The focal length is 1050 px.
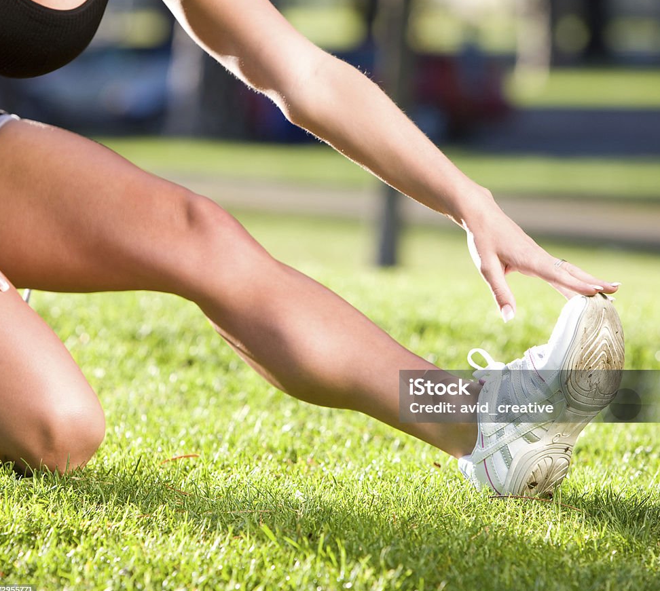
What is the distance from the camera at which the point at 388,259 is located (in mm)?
7815

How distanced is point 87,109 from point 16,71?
59.4 ft

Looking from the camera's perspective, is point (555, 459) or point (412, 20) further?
point (412, 20)

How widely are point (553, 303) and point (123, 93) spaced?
16765 mm

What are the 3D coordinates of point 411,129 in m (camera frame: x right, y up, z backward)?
(0.18, 0.37, -2.33)

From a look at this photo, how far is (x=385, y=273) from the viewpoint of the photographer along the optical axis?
648 centimetres

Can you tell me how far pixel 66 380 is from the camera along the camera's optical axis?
2.25 m

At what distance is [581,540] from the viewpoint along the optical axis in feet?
6.63

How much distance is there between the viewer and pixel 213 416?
3.07 metres

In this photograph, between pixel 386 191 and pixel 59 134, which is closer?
pixel 59 134

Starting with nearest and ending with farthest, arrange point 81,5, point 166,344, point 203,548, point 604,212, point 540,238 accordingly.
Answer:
1. point 203,548
2. point 81,5
3. point 166,344
4. point 540,238
5. point 604,212

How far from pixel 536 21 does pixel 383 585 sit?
31362 millimetres

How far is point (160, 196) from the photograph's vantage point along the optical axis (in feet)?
7.90

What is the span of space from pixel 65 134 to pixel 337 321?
85 cm

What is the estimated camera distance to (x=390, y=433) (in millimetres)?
3034

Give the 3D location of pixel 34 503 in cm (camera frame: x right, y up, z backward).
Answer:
(-59, -42, -211)

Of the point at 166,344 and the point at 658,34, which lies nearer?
the point at 166,344

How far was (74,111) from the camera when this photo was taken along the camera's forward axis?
19824mm

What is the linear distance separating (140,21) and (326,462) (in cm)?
4076

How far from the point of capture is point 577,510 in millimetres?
2192

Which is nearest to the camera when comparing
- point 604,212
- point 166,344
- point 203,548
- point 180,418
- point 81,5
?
point 203,548

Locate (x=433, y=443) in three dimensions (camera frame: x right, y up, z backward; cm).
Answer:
(23, -33, -232)

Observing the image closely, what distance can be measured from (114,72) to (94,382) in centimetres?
1787
